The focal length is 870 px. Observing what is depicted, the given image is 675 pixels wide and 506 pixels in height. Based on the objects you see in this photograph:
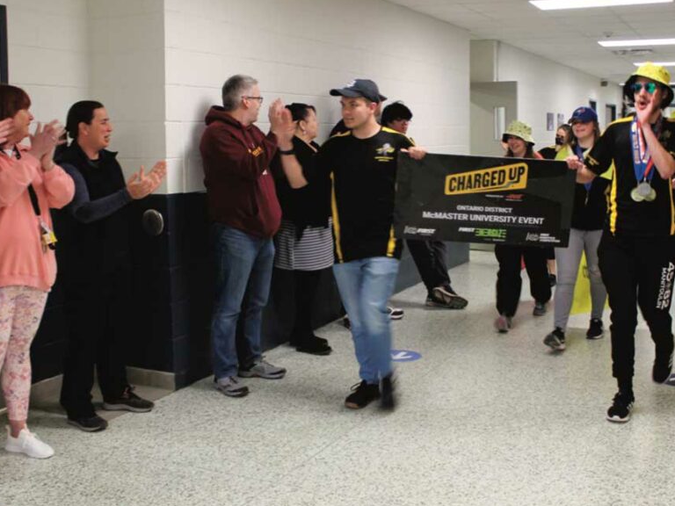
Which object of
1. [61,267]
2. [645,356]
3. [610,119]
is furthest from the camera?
[610,119]

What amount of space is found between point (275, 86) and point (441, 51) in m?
3.48

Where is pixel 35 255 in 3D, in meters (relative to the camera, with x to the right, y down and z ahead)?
(-1.26, 0.01, 3.59)

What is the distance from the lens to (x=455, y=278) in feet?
28.6

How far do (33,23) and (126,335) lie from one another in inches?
69.7

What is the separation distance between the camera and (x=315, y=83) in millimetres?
6198

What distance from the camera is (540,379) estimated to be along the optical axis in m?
5.06

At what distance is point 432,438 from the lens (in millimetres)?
4067

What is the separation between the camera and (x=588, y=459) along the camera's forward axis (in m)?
3.77

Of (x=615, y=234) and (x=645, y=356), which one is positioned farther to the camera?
(x=645, y=356)

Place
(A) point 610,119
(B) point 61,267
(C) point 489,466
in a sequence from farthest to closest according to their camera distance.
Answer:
1. (A) point 610,119
2. (B) point 61,267
3. (C) point 489,466

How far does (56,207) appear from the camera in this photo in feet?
12.7

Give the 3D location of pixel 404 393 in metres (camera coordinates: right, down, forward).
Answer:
(0.37, 0.78, 4.82)

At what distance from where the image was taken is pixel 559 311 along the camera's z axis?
18.9 feet

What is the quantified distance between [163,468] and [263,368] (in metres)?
1.50

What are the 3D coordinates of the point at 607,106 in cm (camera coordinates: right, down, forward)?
(589, -319, 1905)

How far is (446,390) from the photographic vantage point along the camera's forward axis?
4852mm

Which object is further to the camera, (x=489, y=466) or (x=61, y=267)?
(x=61, y=267)

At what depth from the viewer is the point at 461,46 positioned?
9322 millimetres

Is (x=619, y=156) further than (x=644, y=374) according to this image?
No

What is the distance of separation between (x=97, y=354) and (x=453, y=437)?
72.4 inches

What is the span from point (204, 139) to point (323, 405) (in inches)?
61.6

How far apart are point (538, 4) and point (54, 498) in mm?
6473
